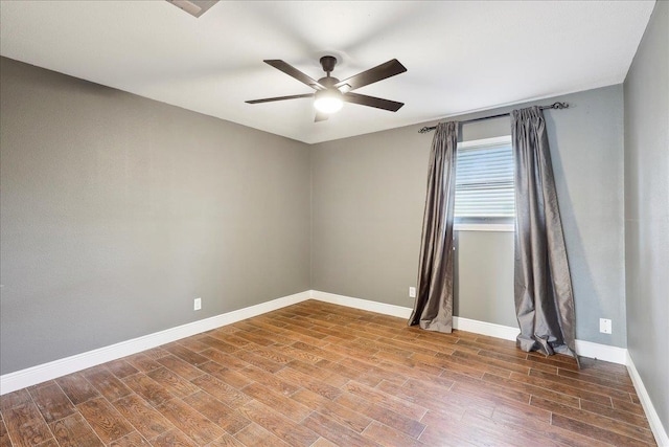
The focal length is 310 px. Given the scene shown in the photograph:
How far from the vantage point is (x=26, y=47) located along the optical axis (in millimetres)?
2135

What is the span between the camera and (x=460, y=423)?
76.1 inches

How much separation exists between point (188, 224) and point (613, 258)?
4118mm

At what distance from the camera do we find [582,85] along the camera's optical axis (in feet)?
8.95

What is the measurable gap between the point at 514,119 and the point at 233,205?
325 centimetres

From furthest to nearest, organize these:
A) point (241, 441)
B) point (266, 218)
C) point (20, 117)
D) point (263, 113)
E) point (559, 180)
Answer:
point (266, 218) → point (263, 113) → point (559, 180) → point (20, 117) → point (241, 441)

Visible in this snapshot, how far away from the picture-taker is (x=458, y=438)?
1.80m

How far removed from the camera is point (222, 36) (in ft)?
6.63

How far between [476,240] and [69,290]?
388 centimetres

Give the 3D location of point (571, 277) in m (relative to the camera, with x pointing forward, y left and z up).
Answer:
(2.86, -2.19, -0.50)

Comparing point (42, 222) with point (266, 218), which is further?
point (266, 218)

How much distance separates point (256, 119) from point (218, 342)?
2530 mm

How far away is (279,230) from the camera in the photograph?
14.5 feet

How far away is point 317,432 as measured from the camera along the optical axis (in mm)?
1847

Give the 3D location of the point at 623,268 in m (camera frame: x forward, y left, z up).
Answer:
(2.68, -2.50, -0.39)

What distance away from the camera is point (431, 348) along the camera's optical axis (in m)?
3.05

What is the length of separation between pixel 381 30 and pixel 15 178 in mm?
2855

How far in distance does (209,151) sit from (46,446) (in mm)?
2782

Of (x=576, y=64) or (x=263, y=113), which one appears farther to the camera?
(x=263, y=113)

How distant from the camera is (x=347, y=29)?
1948 mm

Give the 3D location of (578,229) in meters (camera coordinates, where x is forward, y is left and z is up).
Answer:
(2.87, -2.26, -0.06)

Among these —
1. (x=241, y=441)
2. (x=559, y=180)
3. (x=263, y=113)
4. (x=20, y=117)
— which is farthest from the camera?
(x=263, y=113)

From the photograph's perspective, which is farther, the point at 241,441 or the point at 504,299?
the point at 504,299
